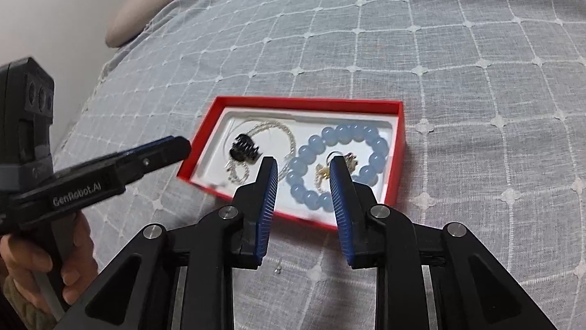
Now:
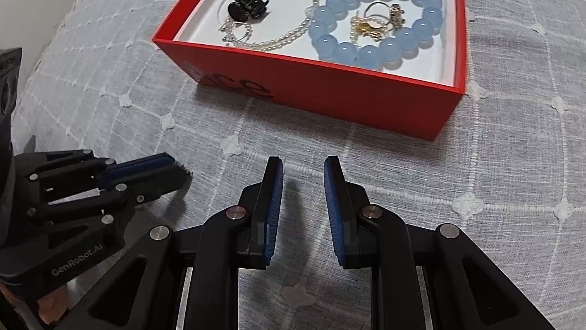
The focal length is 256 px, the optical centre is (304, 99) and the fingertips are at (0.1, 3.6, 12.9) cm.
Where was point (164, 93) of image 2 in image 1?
[190, 203]
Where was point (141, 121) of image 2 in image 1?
[173, 223]
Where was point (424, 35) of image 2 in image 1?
[368, 177]
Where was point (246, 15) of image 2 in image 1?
[244, 156]
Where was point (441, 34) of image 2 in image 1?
[384, 172]
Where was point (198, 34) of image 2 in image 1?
[210, 169]
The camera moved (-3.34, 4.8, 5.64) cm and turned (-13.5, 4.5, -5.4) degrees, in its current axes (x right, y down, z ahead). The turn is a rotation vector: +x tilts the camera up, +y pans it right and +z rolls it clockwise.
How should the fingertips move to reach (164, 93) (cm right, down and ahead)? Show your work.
Match in image 1: (190, 203)
Lens distortion: too large to triangulate
Estimated depth ≈ 20.0 cm
Right of the camera ≈ -12.2 cm
Down from the camera ≈ -0.5 cm
From the fingertips = (right, down, depth) − fingertips = (-12.2, -0.5, 20.0) − (0.1, 3.6, 12.9) = (-12.3, -4.1, 7.1) cm
Is that point where the fingertips would close? no
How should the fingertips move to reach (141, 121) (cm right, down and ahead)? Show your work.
Match in image 1: (173, 223)
Lens distortion: too large to triangulate
Estimated depth ≈ 19.3 cm
Right of the camera ≈ -14.5 cm
Down from the camera ≈ 2.0 cm
From the fingertips = (right, down, depth) − fingertips = (-14.5, 2.0, 19.3) − (0.1, 3.6, 12.9) = (-14.6, -1.6, 6.4) cm
Is that point where the fingertips would close? no
